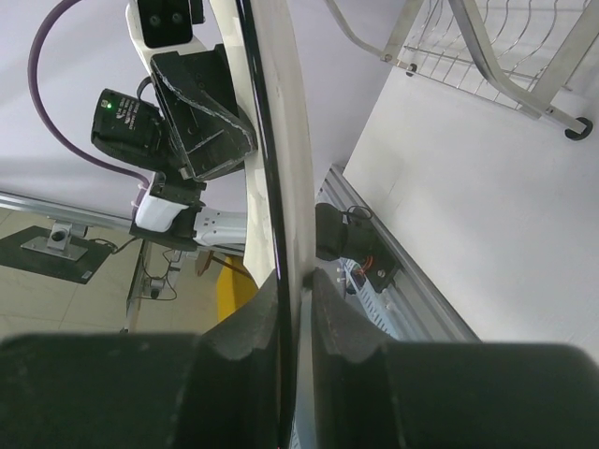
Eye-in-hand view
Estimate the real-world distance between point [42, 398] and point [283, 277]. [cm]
roughly 8.8 cm
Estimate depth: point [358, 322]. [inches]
roughly 3.4 in
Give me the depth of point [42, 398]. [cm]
roughly 3.1 cm
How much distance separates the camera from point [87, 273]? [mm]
roughly 821 mm
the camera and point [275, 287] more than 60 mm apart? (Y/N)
Y
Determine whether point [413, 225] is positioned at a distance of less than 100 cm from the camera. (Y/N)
Y
